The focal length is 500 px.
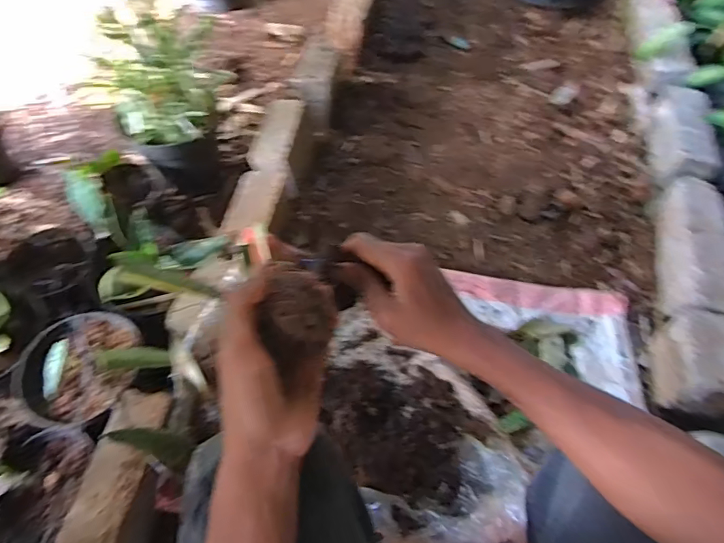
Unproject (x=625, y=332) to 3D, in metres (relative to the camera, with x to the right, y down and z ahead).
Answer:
(0.494, 0.115, 0.946)

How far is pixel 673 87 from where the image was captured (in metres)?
1.187

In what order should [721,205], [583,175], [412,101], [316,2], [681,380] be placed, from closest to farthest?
[681,380] → [721,205] → [583,175] → [412,101] → [316,2]

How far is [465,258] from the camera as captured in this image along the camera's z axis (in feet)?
3.521

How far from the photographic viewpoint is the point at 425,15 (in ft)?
4.788

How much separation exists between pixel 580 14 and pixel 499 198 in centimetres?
94.3

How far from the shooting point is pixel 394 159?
48.33 inches

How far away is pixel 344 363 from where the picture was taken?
2.942 ft

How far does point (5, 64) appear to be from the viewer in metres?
1.468

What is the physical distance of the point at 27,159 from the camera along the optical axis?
45.70 inches

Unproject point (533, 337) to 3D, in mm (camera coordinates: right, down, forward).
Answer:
(333, 129, 977)

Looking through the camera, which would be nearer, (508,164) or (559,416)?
(559,416)

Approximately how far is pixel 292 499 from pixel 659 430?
0.858 feet

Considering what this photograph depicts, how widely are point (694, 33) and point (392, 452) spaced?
3.980 ft

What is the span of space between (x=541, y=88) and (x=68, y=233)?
4.076 feet

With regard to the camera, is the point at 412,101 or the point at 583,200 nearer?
the point at 583,200

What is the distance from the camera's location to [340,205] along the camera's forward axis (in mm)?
1083

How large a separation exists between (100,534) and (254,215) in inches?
21.05

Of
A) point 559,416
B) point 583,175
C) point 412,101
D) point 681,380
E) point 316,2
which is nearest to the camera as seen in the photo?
point 559,416

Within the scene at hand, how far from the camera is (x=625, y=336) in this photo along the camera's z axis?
94.1 cm

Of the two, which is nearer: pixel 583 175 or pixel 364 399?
pixel 364 399

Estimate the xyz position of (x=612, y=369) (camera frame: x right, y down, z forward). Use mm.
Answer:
(450, 177, 904)

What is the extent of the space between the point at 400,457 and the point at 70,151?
1058mm
